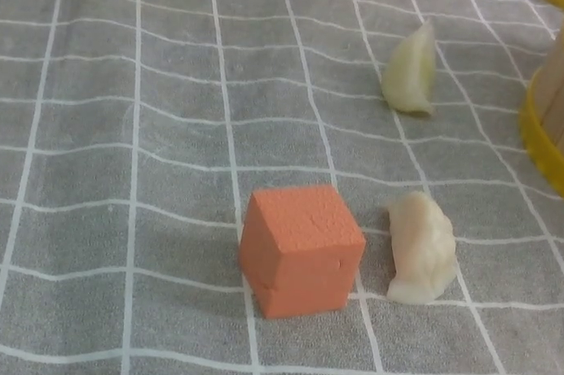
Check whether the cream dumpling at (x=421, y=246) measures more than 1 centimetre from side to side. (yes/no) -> yes
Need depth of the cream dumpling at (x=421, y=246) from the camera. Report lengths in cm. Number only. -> 31.6
